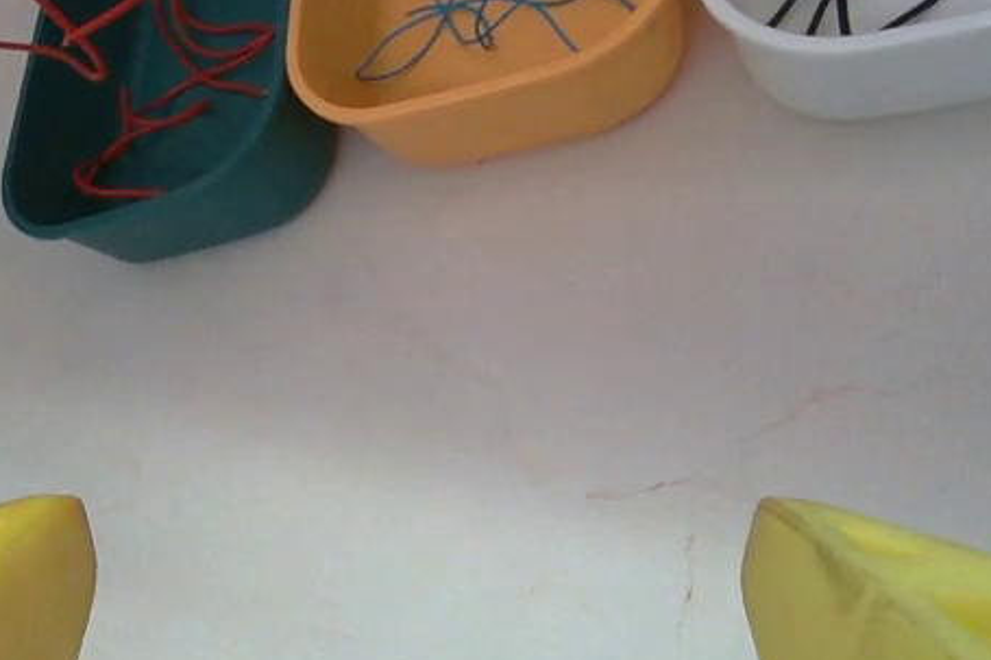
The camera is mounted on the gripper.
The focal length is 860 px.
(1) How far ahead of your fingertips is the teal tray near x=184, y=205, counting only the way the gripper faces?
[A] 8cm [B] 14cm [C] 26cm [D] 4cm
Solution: [C] 26cm
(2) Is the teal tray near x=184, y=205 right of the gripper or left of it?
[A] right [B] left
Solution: [B] left
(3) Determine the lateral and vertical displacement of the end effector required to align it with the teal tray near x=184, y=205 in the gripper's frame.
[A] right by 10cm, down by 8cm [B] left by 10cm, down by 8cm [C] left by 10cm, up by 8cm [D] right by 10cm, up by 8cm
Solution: [B] left by 10cm, down by 8cm
